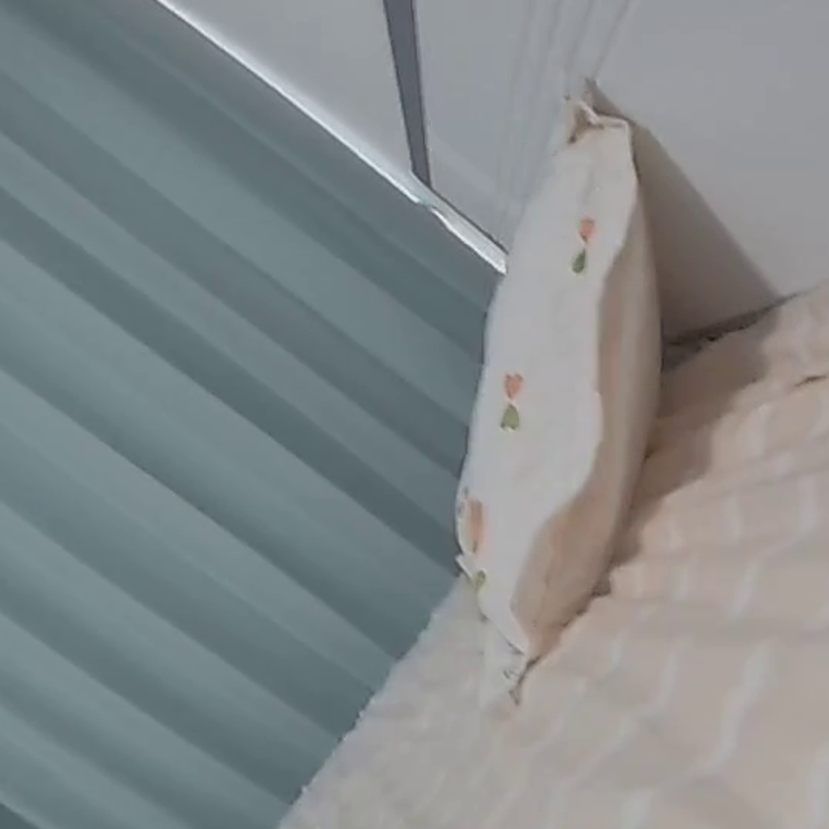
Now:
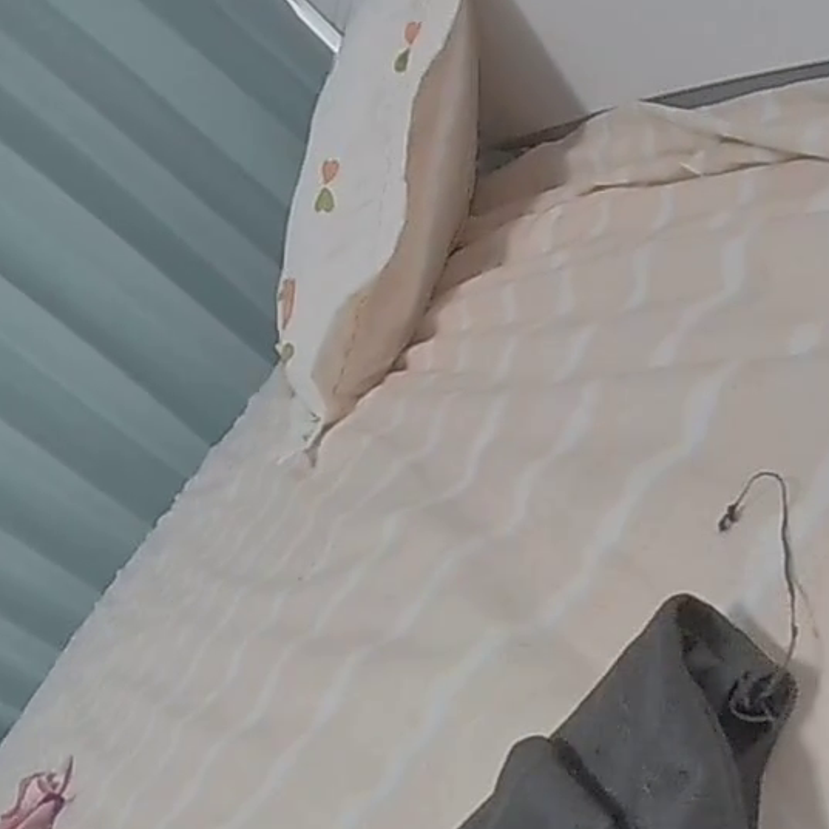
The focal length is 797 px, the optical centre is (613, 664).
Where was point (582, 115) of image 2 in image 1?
[774, 298]
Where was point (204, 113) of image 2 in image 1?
[369, 330]
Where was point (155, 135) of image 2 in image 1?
[322, 353]
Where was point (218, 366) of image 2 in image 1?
[400, 580]
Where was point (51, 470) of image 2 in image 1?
[235, 681]
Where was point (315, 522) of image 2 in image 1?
[530, 783]
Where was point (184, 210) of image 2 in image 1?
[356, 426]
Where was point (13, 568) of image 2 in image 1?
[197, 777]
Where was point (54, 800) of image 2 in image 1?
out of view
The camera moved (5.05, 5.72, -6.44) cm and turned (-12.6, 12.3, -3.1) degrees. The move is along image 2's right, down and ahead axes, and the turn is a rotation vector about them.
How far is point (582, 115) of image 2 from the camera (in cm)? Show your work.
In image 1: (774, 298)
Lens distortion: too large to triangulate
Depth ≈ 60.6 cm
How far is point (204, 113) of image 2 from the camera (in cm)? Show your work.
In image 1: (369, 330)
Lens distortion: too large to triangulate
Depth ≈ 119.1 cm
